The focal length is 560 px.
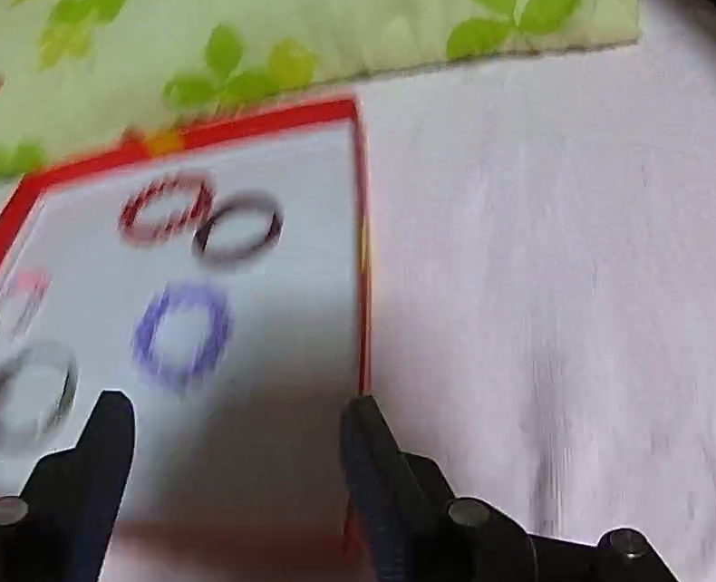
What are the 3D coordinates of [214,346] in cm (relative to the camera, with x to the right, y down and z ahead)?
(-6.9, 2.7, 26.2)

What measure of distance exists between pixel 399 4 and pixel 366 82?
67 millimetres

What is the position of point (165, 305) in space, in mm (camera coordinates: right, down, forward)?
(-102, 9, 285)

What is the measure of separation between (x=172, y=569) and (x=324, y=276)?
157 millimetres

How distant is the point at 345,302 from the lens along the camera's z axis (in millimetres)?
269

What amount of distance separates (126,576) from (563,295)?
0.763 ft

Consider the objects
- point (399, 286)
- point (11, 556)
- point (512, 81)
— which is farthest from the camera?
point (512, 81)

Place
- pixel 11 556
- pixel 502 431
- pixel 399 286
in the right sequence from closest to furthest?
1. pixel 11 556
2. pixel 502 431
3. pixel 399 286

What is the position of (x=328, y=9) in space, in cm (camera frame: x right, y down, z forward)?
(-1.3, -19.9, 36.2)

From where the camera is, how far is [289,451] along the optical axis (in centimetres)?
22.6

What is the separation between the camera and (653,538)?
0.177m

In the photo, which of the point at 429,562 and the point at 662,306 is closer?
the point at 429,562

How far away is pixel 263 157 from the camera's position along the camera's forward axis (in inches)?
13.83

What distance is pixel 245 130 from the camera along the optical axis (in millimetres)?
357

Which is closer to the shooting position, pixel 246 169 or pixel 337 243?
pixel 337 243

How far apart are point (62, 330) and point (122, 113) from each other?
0.666 ft

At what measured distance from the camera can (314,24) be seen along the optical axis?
368 millimetres

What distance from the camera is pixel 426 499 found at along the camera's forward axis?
0.293 ft

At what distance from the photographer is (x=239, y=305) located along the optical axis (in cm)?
27.8

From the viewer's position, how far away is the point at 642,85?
0.344m

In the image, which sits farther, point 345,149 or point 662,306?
point 345,149

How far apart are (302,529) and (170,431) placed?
79mm

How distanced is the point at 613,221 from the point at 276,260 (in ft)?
0.604
